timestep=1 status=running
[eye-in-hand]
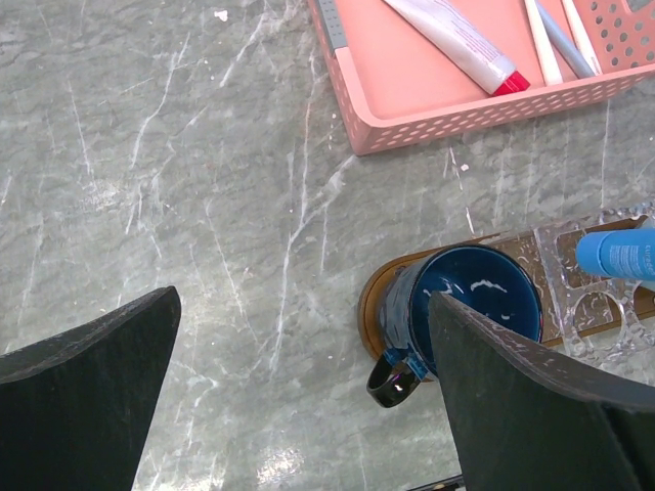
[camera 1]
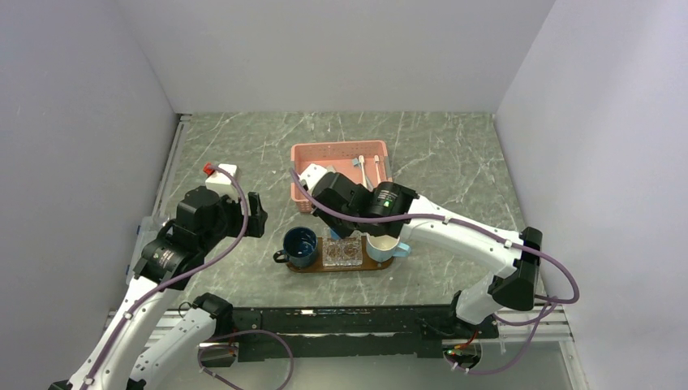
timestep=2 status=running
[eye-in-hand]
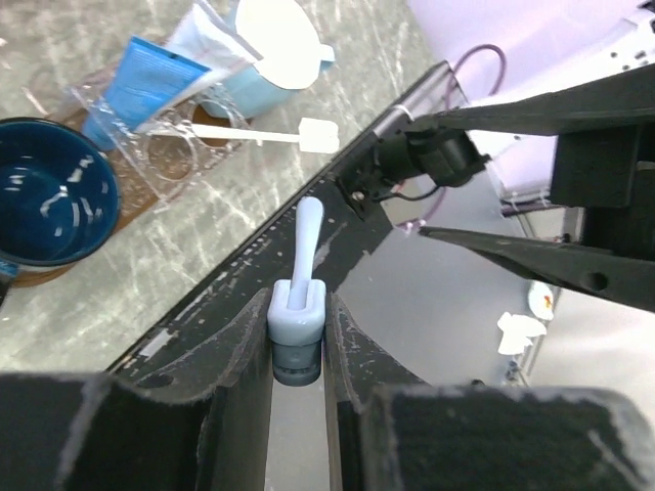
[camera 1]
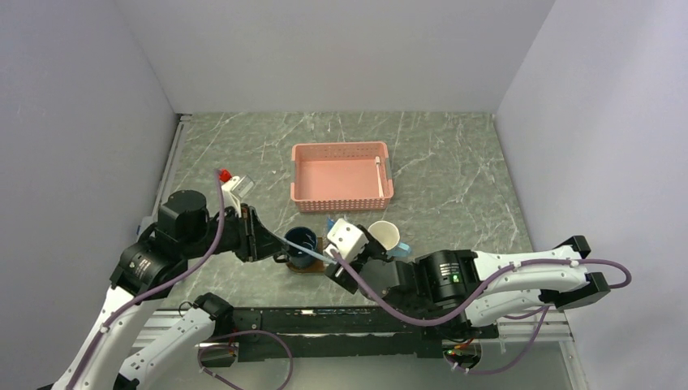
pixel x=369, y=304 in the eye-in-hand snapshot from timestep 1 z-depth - 34.6 cm
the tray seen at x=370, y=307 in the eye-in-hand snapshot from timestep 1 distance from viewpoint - 34.6 cm
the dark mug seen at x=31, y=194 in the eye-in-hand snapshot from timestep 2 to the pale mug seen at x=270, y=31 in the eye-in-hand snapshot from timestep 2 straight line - 22.1 cm
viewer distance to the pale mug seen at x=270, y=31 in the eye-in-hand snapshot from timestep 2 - 35.7 cm
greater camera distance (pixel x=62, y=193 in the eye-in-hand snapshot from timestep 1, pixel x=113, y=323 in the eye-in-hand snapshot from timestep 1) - pixel x=62, y=193 in the eye-in-hand snapshot from timestep 1
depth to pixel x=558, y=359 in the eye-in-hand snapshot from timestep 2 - 131.8 cm
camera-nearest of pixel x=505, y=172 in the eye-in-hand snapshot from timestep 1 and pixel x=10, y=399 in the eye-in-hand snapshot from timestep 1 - pixel x=10, y=399 in the eye-in-hand snapshot from timestep 1
